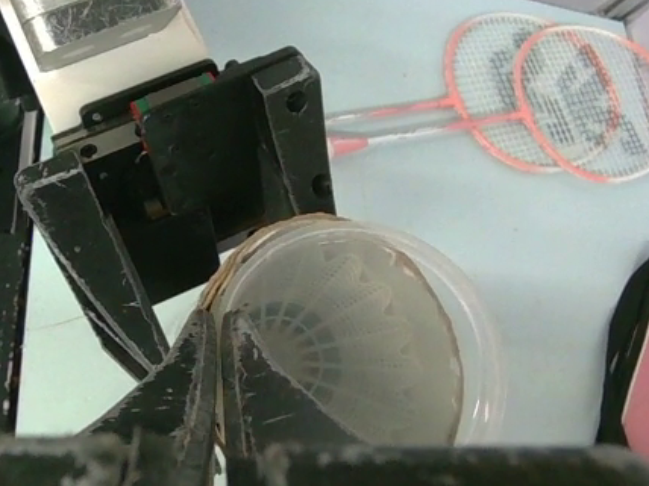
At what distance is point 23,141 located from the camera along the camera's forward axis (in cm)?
50.6

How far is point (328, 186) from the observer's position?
9.30 inches

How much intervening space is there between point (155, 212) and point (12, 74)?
0.412 ft

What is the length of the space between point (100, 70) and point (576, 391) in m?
0.610

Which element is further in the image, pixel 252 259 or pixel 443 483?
pixel 252 259

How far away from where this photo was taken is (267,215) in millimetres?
264

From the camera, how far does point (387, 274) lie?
168 mm

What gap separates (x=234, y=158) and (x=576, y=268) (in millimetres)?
583

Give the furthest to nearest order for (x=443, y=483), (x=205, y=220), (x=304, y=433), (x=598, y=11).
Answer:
(x=598, y=11), (x=205, y=220), (x=304, y=433), (x=443, y=483)

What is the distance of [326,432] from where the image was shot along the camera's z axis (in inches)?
3.23

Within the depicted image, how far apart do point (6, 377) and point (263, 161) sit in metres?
0.330

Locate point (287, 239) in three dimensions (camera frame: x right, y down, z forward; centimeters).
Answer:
(-0.9, -0.1, 15.5)

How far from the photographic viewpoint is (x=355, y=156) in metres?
0.656

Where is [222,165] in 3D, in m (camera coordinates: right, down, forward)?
(-0.038, -0.028, 0.235)

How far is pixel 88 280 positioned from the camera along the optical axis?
8.16 inches

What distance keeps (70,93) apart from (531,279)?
0.585 m

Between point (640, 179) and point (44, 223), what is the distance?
2.539ft

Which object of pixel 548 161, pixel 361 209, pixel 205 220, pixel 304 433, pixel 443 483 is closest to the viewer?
pixel 443 483

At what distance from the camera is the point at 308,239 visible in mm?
158

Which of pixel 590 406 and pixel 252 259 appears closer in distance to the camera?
pixel 252 259

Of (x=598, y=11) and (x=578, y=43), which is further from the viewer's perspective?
(x=598, y=11)

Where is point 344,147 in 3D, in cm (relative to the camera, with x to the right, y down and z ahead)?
(1.7, -9.1, 63.6)

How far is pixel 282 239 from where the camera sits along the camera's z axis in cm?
15.5
